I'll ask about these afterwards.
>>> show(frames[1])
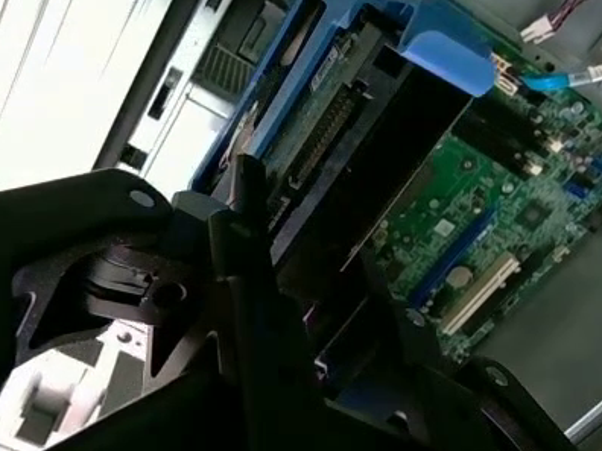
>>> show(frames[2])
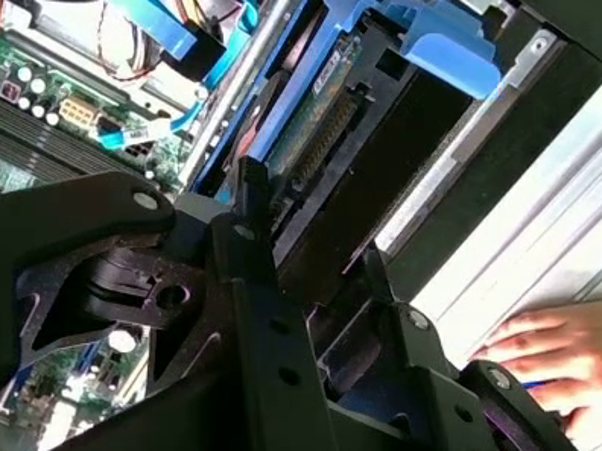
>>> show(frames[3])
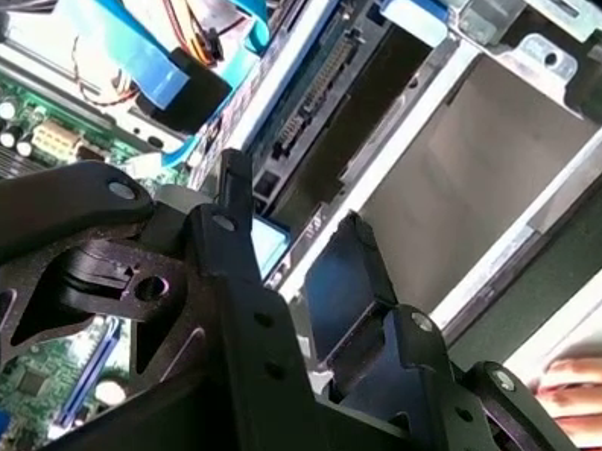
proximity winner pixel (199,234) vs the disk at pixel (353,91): pixel (199,234)
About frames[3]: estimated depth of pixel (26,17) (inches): 11
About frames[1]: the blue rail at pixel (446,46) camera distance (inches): 5
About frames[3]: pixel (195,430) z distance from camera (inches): 3
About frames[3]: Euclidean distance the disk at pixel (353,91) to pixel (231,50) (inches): 5
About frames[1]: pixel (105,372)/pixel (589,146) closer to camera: pixel (589,146)
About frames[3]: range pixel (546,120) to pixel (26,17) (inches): 9
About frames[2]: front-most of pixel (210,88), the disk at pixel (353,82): disk at pixel (353,82)
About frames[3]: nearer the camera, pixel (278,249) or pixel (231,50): pixel (278,249)
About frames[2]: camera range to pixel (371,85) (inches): 5
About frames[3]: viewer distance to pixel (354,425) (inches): 4
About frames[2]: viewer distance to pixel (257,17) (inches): 11
